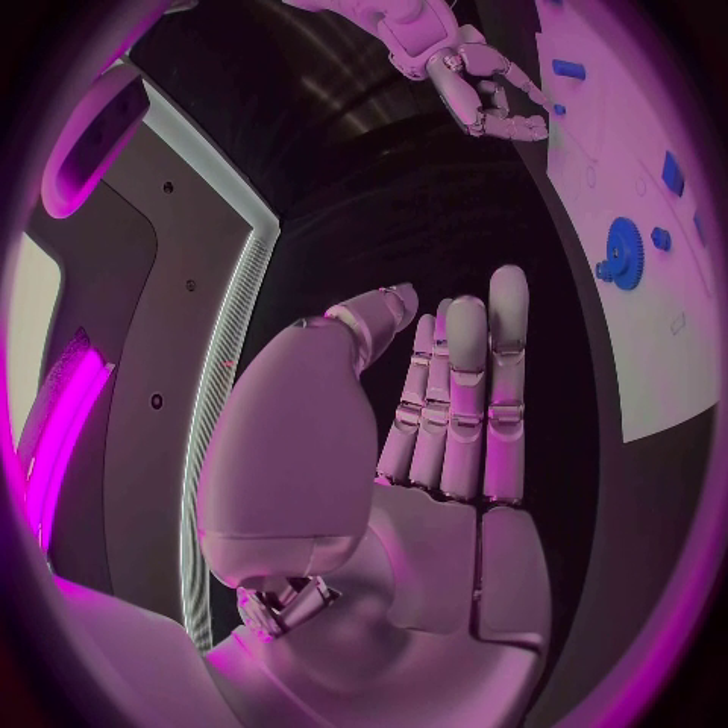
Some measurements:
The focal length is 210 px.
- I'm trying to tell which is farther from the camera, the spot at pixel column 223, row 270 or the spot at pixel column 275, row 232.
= spot at pixel column 275, row 232
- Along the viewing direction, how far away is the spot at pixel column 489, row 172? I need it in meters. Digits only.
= 0.8
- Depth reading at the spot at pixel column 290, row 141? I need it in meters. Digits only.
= 1.2
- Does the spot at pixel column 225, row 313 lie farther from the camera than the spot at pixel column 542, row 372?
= yep
